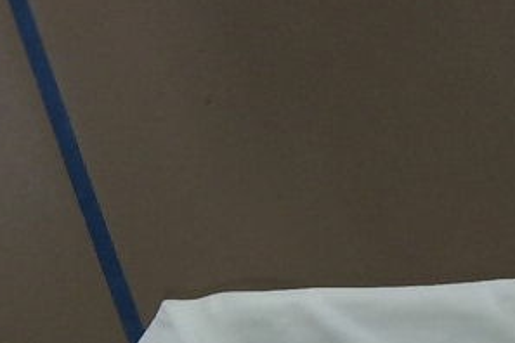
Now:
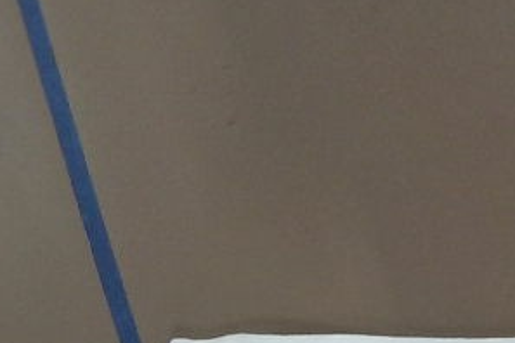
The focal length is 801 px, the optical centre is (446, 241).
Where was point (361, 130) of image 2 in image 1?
[324, 104]
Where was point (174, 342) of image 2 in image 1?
[165, 303]
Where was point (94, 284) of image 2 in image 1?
[90, 255]
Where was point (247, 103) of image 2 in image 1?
[220, 83]
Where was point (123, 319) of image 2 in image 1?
[118, 285]
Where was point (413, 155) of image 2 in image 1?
[371, 124]
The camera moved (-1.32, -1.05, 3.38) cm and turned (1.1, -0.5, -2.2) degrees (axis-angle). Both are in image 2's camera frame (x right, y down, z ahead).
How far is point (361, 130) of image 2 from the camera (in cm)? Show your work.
Match in image 1: (324, 104)
Lens distortion: small
Corrected for the turn = (324, 104) rotated by (-1.1, 0.5, 2.2) degrees = (337, 116)
Disparity in x = 337 - 361 = -24 px
Pixels from centre = 337 - 446 = -109 px
Depth = (focal length * move right - pixels from centre * move ahead) / disparity = (801 * (-1.32) - (-109) * 3.38) / (-24) = (-1057.32 - (-368.42)) / (-24) = -688.9 / (-24) = 28.7 cm
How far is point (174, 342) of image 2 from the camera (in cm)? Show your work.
Match in image 1: (165, 303)
Lens distortion: small
Corrected for the turn = (165, 303) rotated by (-1.1, 0.5, 2.2) degrees = (170, 308)
Disparity in y = 308 - 342 = -34 px
Pixels from centre = 308 - 241 = 67 px
Depth = (focal length * move down - pixels from centre * move ahead) / disparity = (801 * (-1.05) - 67 * 3.38) / (-34) = (-841.05 - 226.46) / (-34) = -1067.51 / (-34) = 31.4 cm
